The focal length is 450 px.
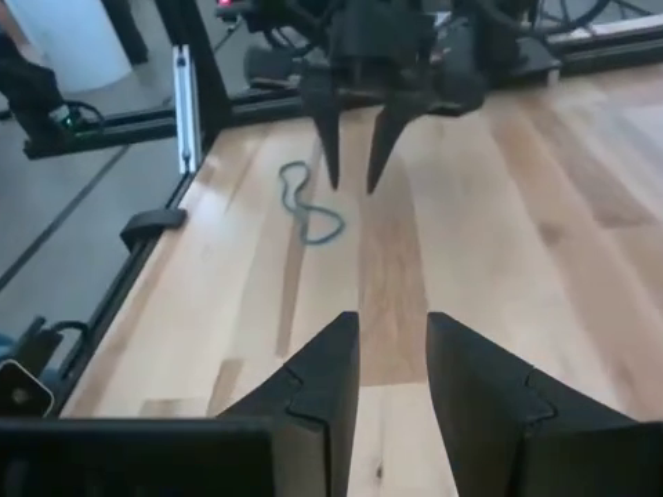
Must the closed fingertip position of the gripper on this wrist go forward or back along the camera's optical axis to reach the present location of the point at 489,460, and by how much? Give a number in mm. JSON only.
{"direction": "back", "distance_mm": 39}

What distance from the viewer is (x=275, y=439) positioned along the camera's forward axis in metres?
0.036

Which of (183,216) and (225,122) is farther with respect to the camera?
(225,122)

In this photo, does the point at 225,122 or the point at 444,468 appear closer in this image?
the point at 444,468

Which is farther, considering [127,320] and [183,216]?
[183,216]

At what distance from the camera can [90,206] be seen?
229.3 cm

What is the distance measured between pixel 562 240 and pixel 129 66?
4.125 meters

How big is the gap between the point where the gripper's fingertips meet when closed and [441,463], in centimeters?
13.8

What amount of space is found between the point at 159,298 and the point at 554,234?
299 mm

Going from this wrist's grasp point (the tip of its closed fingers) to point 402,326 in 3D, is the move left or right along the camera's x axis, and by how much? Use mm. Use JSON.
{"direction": "right", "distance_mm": 29}

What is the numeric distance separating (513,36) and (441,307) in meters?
0.389

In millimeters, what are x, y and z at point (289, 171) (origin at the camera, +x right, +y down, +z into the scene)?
(-43, -79, 468)

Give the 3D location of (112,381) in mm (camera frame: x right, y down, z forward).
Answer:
(-140, 86, 294)

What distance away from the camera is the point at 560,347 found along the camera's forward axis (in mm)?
246

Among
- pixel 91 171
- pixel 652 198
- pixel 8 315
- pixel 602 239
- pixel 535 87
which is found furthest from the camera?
pixel 91 171

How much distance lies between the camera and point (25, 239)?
2.145 metres

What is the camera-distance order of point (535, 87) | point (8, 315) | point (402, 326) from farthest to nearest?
point (8, 315) → point (535, 87) → point (402, 326)

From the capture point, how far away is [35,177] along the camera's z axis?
2.730m

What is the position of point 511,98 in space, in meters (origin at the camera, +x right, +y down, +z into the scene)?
(0.207, -0.172, 0.507)

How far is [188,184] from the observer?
1.602ft

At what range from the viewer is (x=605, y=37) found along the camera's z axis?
54.4 cm

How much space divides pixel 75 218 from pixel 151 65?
7.363ft

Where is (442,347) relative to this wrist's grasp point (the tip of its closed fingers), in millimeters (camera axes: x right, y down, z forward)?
(7, 0, -19)

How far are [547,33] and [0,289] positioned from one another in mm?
2127

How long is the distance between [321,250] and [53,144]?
1.526ft

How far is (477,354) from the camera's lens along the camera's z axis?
0.264 feet

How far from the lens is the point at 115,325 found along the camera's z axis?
33.5 cm
